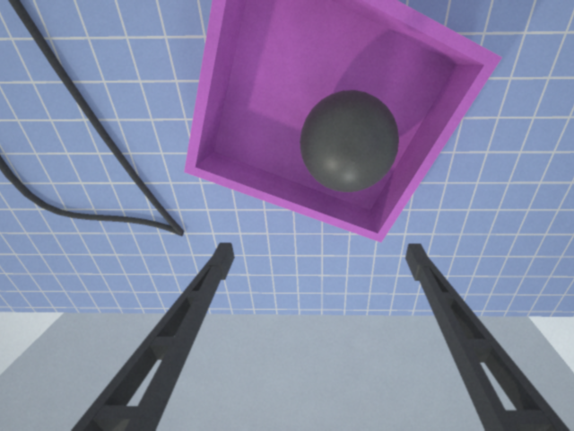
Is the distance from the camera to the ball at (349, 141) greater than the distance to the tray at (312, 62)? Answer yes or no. No
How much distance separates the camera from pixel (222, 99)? 203 mm
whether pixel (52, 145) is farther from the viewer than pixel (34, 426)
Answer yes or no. No
